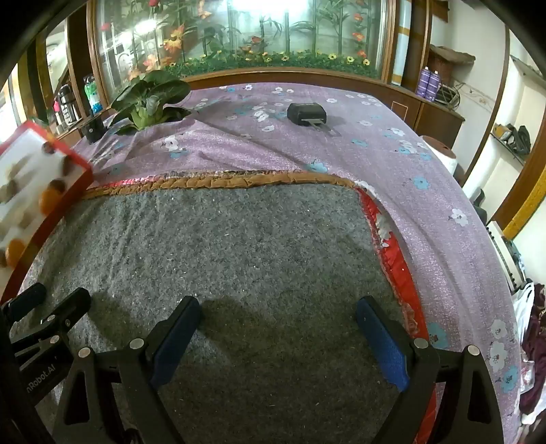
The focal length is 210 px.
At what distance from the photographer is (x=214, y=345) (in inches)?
3.95

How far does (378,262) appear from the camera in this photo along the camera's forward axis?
125mm

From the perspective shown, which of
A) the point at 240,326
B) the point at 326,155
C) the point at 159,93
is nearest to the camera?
the point at 240,326

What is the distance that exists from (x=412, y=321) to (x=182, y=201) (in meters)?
0.189

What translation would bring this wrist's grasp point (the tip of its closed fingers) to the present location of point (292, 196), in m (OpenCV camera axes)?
(0.012, -0.072, 0.030)

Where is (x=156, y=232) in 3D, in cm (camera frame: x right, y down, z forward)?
(-9.2, -0.8, 14.5)

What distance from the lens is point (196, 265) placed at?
129 mm

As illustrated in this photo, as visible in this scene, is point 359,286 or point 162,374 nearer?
point 162,374

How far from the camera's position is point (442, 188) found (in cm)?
18.3

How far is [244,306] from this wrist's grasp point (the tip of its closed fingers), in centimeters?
2.4

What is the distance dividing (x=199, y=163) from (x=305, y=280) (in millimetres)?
162

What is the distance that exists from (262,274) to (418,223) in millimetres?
143

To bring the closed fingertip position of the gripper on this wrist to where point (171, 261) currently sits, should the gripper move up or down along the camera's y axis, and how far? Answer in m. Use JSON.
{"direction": "up", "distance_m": 0.024}

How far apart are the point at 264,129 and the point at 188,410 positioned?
0.990 ft

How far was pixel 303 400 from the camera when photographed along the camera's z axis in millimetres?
83

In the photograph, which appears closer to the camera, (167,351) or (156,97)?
(167,351)

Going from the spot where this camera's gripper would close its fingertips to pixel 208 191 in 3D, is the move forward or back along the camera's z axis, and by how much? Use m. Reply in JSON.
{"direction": "forward", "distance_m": 0.037}

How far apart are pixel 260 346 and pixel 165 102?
360 mm

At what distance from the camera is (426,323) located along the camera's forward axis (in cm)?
10.1

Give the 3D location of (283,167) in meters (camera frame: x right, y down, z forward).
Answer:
(0.008, -0.070, 0.188)

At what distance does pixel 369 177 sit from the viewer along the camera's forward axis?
0.193 m

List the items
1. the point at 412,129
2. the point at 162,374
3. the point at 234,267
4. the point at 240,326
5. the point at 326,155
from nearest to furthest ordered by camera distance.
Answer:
1. the point at 162,374
2. the point at 240,326
3. the point at 234,267
4. the point at 326,155
5. the point at 412,129

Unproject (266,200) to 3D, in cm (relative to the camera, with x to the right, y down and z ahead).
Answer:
(-0.7, -3.3, 16.0)

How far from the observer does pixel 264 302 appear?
11.5cm

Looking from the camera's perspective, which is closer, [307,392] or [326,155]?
[307,392]

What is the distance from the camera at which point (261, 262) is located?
13.0 centimetres

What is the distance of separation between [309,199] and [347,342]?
0.104 meters
